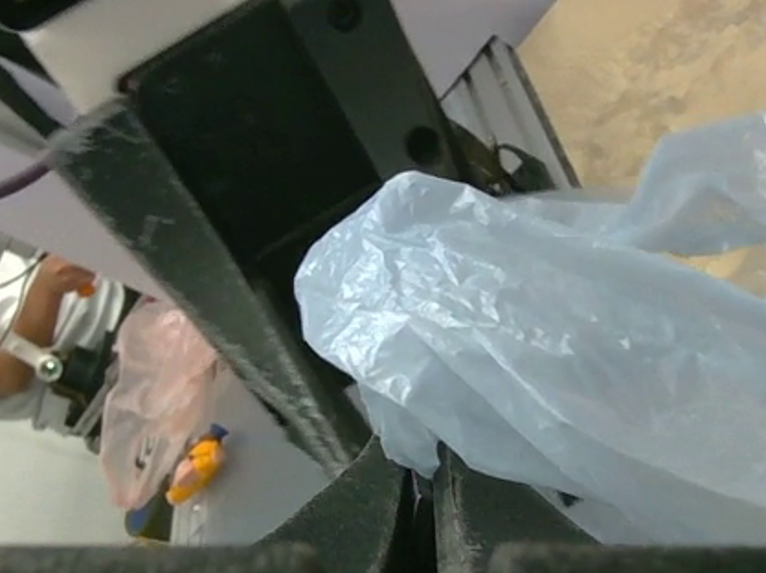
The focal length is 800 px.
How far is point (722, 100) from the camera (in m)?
0.454
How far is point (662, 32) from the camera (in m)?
0.526
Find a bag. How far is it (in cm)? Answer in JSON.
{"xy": [171, 381], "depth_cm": 88.3}
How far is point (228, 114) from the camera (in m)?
0.182
